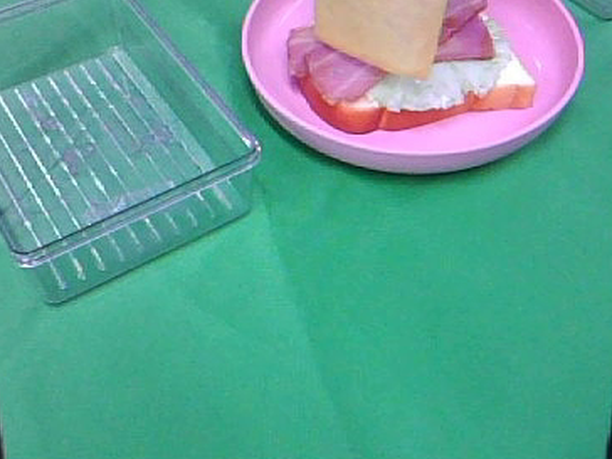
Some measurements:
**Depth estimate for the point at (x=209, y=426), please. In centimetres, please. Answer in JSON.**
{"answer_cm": 38.4}

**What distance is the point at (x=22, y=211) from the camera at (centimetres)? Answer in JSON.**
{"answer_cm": 46.4}

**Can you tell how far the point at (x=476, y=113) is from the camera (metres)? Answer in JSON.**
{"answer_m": 0.501}

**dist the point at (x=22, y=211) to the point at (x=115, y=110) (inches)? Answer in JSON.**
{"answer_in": 3.6}

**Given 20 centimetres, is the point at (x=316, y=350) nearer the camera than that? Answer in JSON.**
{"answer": false}

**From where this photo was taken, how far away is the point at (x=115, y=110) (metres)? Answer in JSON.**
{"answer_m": 0.515}

